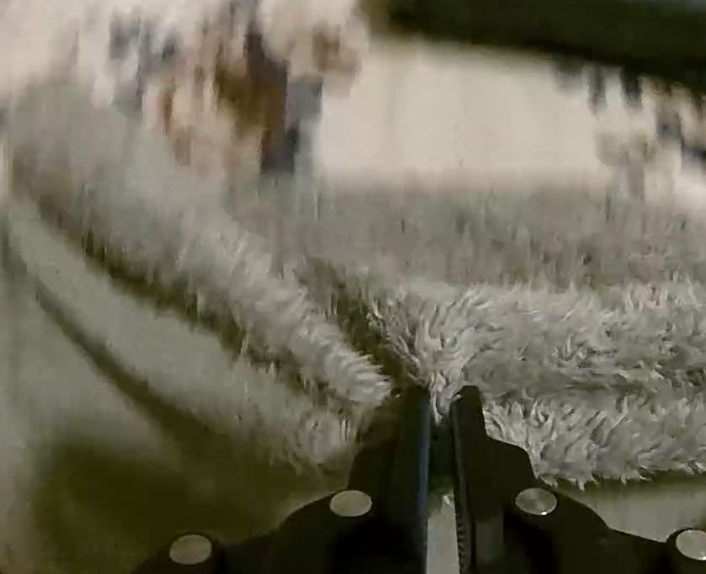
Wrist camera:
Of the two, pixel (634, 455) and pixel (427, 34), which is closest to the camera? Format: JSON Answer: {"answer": "pixel (634, 455)"}
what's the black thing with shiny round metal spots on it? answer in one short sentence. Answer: it's the robot's gripper.
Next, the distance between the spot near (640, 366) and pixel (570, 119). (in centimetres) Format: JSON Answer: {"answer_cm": 20.1}
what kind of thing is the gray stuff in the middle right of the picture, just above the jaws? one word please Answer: fabric
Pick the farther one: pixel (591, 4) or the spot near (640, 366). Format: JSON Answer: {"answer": "pixel (591, 4)"}
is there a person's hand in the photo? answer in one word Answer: no
